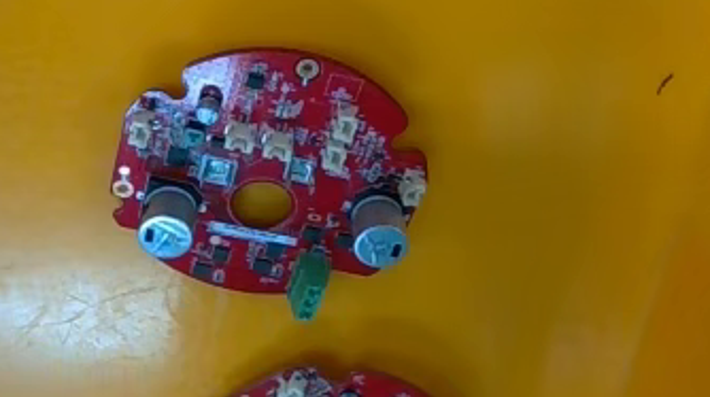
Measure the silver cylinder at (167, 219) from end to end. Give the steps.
Physical size: about 2.1 cm
Opposite edges: (161, 259), (173, 188)
Apparent size = sqrt((173 - 161)^2 + (259 - 188)^2) = 72 px
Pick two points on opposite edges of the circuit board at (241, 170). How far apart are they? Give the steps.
Physical size: about 9.3 cm
Opposite edges: (113, 170), (426, 170)
Apparent size = 426 - 113 = 313 px
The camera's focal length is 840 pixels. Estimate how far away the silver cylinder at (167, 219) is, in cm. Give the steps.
Depth = focal length * physical size / apparent size = 840 * 2.1 / 72 = 24.5 cm
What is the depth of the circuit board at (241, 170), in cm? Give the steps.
Depth = focal length * physical size / apparent size = 840 * 9.3 / 313 = 25.0 cm
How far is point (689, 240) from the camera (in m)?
0.272
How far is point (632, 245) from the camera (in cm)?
27.9
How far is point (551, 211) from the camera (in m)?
0.271
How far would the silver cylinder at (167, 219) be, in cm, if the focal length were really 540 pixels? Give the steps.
Depth = focal length * physical size / apparent size = 540 * 2.1 / 72 = 15.8 cm
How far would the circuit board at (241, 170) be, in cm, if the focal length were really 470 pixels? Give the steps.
Depth = focal length * physical size / apparent size = 470 * 9.3 / 313 = 14.0 cm
